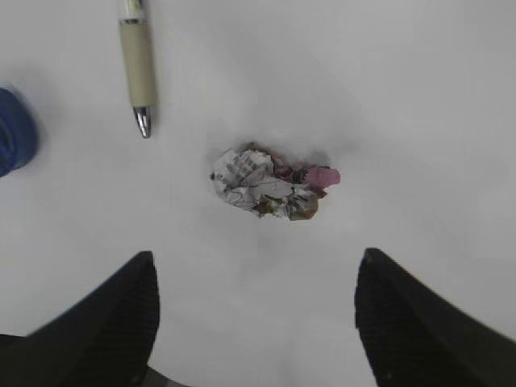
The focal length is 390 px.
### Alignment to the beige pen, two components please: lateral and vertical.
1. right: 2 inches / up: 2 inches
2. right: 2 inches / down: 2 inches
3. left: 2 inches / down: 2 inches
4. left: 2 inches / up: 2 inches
4

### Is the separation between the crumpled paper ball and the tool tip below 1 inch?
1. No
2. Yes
1

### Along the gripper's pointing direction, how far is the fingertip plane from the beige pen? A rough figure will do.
4 inches

